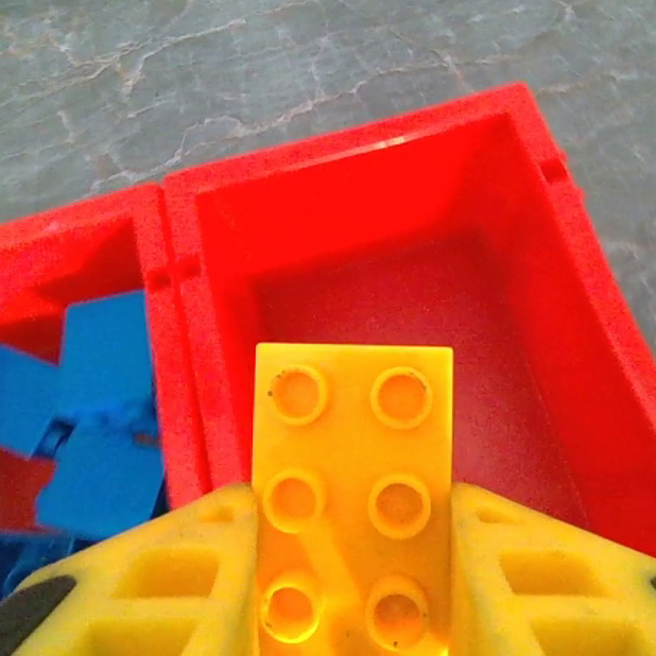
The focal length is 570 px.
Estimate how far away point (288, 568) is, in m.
0.09
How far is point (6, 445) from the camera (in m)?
0.20
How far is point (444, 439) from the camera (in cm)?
8.7
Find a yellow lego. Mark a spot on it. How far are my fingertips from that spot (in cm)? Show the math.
Where the fingertips would meet: pixel (362, 516), depth ≈ 9.3 cm
Yellow lego: pixel (351, 418), depth ≈ 8.7 cm
Ahead = object depth - fingertip depth = 8.7 - 9.3 = -0.6 cm
Right of the fingertips ≈ -0.2 cm
Down from the fingertips ≈ -1.8 cm
Distance = √(ahead² + right² + down²) = √((-0.6)² + (-0.2)² + (-1.8)²) = 1.9 cm
